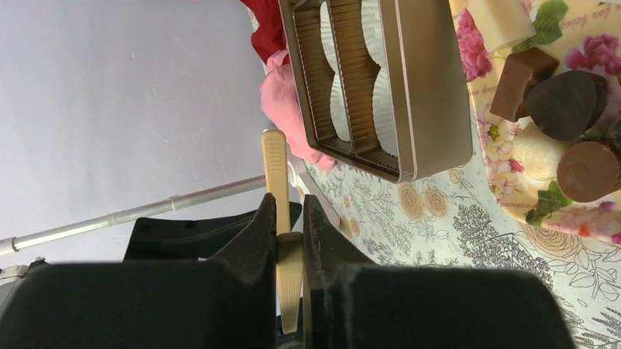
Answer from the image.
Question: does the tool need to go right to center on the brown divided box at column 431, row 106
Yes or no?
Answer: yes

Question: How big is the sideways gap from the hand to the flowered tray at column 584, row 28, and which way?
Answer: 5.3 inches right, approximately.

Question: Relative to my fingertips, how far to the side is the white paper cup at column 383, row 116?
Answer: Around 3.3 inches right.

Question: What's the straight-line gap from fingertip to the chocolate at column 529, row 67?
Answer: About 5.4 inches straight-line.

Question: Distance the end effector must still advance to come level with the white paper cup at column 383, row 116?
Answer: 6.3 inches in the pointing direction.

